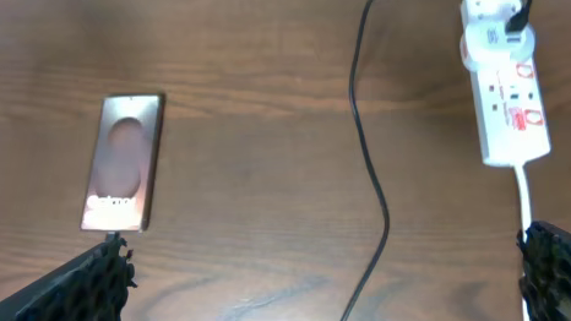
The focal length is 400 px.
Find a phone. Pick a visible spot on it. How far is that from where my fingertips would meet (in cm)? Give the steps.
Where the fingertips would meet: pixel (309, 269), depth ≈ 9.5 cm
Phone: pixel (115, 211), depth ≈ 44.4 cm
Forward = object depth − fingertip depth = 44.4 − 9.5 = 34.9 cm
Right of the fingertips ≈ -21.8 cm
Down from the fingertips ≈ 6.4 cm
Distance = √(forward² + right² + down²) = √(34.9² + (-21.8)² + 6.4²) = 41.6 cm
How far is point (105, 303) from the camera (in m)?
0.090
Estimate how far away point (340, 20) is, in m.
0.502
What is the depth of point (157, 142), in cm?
47.1
